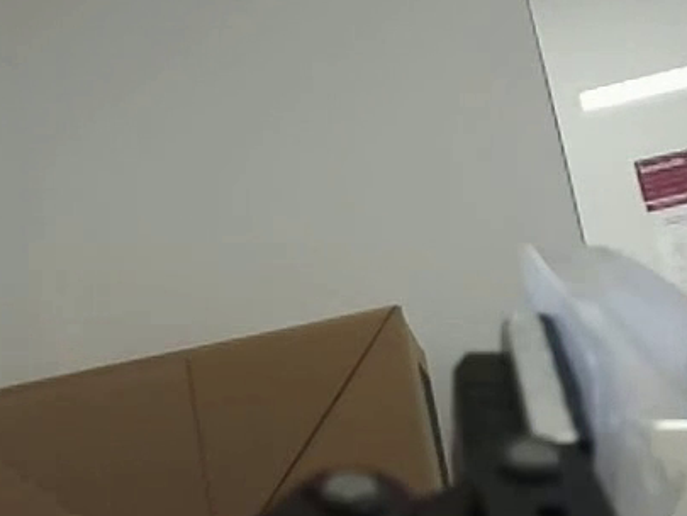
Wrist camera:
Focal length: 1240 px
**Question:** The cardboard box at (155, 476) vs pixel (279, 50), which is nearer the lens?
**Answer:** The cardboard box at (155, 476), I think.

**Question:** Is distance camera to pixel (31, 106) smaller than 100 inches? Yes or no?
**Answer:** yes

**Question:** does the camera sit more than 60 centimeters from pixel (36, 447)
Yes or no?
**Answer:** yes

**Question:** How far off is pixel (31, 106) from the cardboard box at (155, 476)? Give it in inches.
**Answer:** About 19.8 inches.

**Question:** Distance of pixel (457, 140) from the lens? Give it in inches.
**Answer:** Around 52.7 inches.

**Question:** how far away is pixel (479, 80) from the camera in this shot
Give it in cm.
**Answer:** 134.8 centimeters from the camera.

